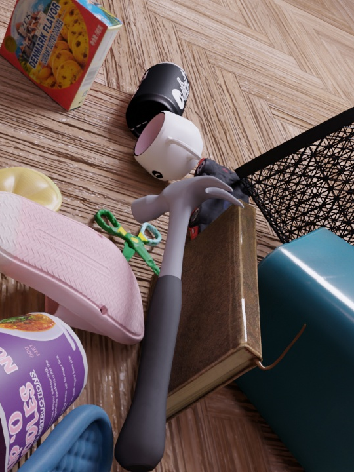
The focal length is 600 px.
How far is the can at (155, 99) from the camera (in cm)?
92.3
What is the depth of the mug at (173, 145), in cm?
81.4
